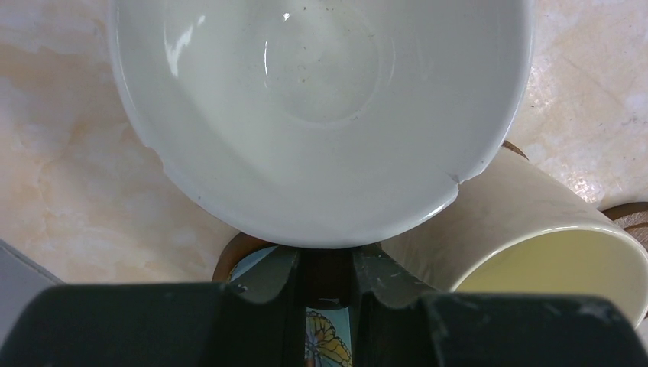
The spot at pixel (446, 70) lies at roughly 11.4 cm from the camera.
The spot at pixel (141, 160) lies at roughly 19.3 cm from the camera.
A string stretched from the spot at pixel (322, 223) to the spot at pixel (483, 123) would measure 5.9 cm.
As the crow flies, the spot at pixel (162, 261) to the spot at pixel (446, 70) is 21.0 cm.
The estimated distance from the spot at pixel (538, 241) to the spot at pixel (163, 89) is 19.7 cm.
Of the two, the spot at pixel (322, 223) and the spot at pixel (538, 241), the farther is the spot at pixel (538, 241).
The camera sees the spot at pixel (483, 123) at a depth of 10.1 cm.
